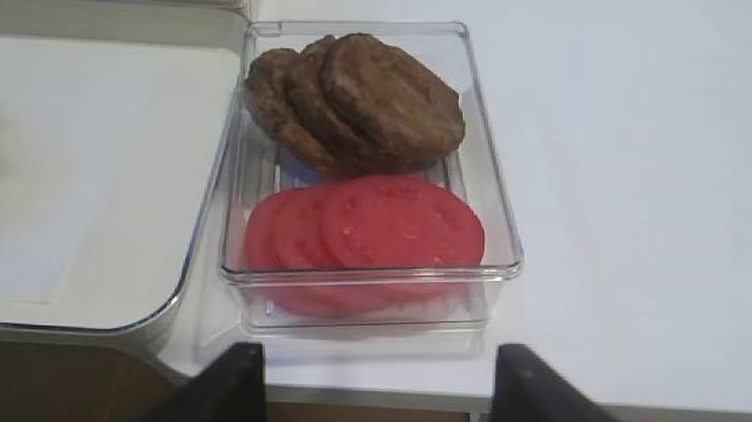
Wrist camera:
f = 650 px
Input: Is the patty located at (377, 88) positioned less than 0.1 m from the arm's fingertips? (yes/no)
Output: No
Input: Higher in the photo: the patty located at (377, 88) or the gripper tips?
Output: The patty located at (377, 88)
